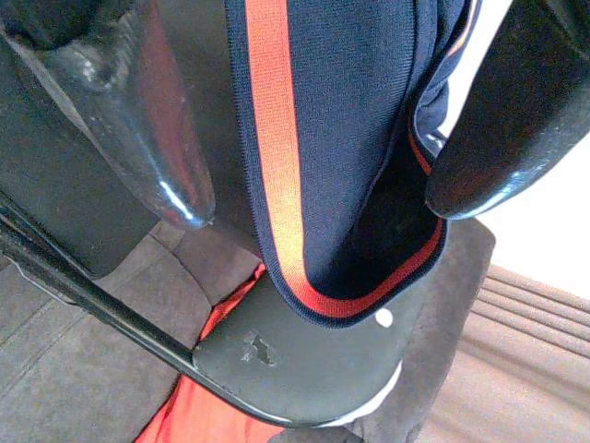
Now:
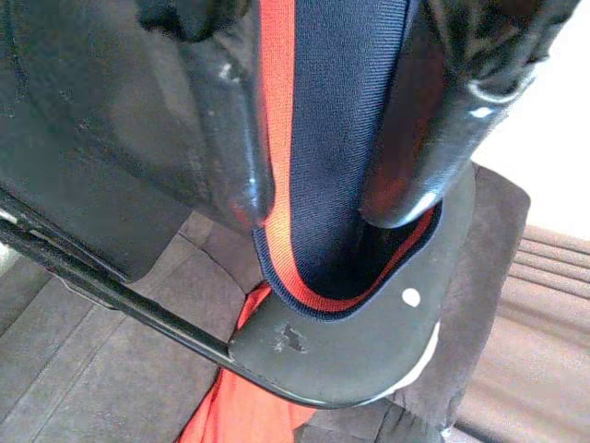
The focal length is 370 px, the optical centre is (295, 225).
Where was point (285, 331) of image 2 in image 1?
[254, 342]
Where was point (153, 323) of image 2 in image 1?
[115, 322]
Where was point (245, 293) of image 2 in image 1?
[212, 305]
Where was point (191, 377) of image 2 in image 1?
[145, 388]
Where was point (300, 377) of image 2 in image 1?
[266, 391]
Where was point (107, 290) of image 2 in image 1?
[67, 281]
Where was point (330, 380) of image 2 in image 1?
[297, 397]
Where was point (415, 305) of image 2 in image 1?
[387, 325]
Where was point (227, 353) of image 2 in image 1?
[190, 360]
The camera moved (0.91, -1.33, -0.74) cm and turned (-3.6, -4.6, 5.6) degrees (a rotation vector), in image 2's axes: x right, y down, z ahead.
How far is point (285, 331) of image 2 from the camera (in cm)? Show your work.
In image 1: (254, 342)
Lens distortion: small
Without the rotation = (254, 342) rotated by (3.6, 4.6, -5.6) degrees = (295, 318)
Parallax in y = 318 - 331 = -13 px
Pixels from centre = 318 - 225 = 93 px
Depth = (focal length × move down - pixels from centre × move ahead) / parallax = (370 × (-1.33) - 93 × (-0.74)) / (-13) = (-492.1 - (-68.82)) / (-13) = -423.28 / (-13) = 32.6 cm
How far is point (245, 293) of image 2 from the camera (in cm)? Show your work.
In image 1: (212, 305)
Lens distortion: small
Without the rotation = (212, 305) rotated by (3.6, 4.6, -5.6) degrees = (250, 286)
Parallax in y = 286 - 293 = -7 px, too small to triangulate
Depth ≈ 67.4 cm
